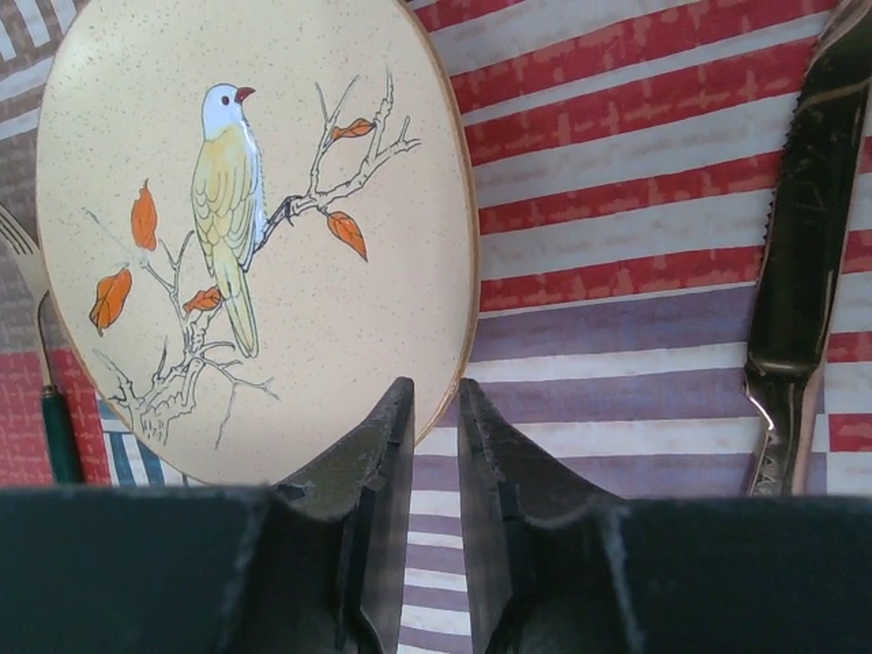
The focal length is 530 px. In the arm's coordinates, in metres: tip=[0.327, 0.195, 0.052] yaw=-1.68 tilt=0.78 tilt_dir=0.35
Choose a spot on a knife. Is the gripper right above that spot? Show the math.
Knife: at (807, 232)
Where the gripper would land: (461, 366)
Offset right in the picture ≈ 0.092 m
Offset up in the picture ≈ 0.044 m
Picture right, in the arm's axes = (cos(yaw), sin(yaw)) = (cos(-1.68), sin(-1.68)) = (-0.109, -0.994)
Picture up, in the arm's axes = (-sin(yaw), cos(yaw)) = (0.994, -0.109)
Move = offset right · picture right + offset up · picture up = 0.092 · (-0.109, -0.994) + 0.044 · (0.994, -0.109) = (0.034, -0.096) m
New position = tip + move = (0.327, 0.195) + (0.034, -0.096) = (0.361, 0.099) m
Distance to move = √(0.034² + (-0.096)²) = 0.102 m
Lined up (within 0.02 m)? 0.102 ≥ 0.02, so no
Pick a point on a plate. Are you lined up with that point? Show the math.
Plate: at (255, 203)
Where the gripper would land: (461, 366)
Offset right in the picture ≈ -0.090 m
Offset up in the picture ≈ 0.050 m
Picture right, in the arm's axes = (cos(yaw), sin(yaw)) = (cos(-1.68), sin(-1.68)) = (-0.109, -0.994)
Picture up, in the arm's axes = (-sin(yaw), cos(yaw)) = (0.994, -0.109)
Move = offset right · picture right + offset up · picture up = -0.090 · (-0.109, -0.994) + 0.050 · (0.994, -0.109) = (0.060, 0.084) m
New position = tip + move = (0.327, 0.195) + (0.060, 0.084) = (0.387, 0.279) m
Distance to move = √(0.060² + 0.084²) = 0.103 m
Lined up (within 0.02 m)? 0.103 ≥ 0.02, so no
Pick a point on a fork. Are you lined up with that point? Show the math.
Fork: at (25, 251)
Where the gripper would land: (461, 366)
Offset right in the picture ≈ -0.246 m
Offset up in the picture ≈ 0.027 m
Picture right, in the arm's axes = (cos(yaw), sin(yaw)) = (cos(-1.68), sin(-1.68)) = (-0.109, -0.994)
Picture up, in the arm's axes = (-sin(yaw), cos(yaw)) = (0.994, -0.109)
Move = offset right · picture right + offset up · picture up = -0.246 · (-0.109, -0.994) + 0.027 · (0.994, -0.109) = (0.054, 0.242) m
New position = tip + move = (0.327, 0.195) + (0.054, 0.242) = (0.381, 0.437) m
Distance to move = √(0.054² + 0.242²) = 0.248 m
Lined up (within 0.02 m)? 0.248 ≥ 0.02, so no
